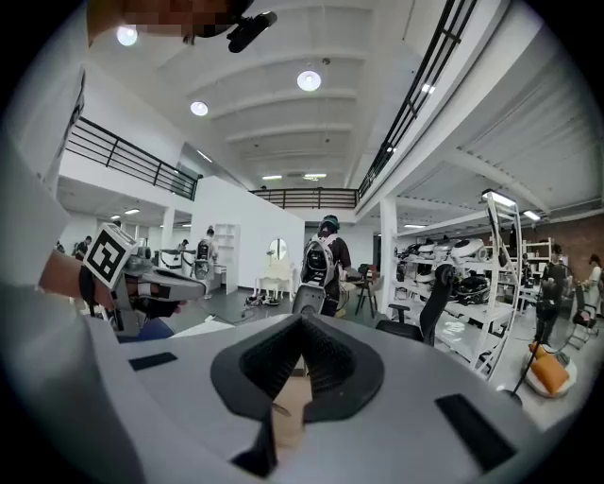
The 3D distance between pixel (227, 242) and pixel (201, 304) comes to 5.9 ft.
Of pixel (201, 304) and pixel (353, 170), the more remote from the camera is pixel (353, 170).
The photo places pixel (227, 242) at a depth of 12.3 ft.
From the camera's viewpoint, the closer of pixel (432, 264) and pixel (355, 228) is pixel (432, 264).
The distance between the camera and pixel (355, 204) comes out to 16.8 ft.
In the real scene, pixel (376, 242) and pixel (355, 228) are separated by 4.3 ft, point to point.
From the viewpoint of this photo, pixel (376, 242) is 19.9 ft away.
